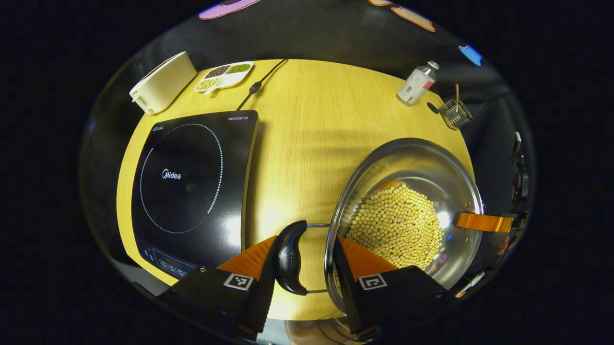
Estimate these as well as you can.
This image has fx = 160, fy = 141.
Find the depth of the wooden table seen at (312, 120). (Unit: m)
0.278m

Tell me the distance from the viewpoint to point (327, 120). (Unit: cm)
28.0cm

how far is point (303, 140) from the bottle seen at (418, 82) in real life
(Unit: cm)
34.9cm

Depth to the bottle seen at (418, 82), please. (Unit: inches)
9.4in

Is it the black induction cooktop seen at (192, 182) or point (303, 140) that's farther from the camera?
Point (303, 140)

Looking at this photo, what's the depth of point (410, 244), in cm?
15.9cm

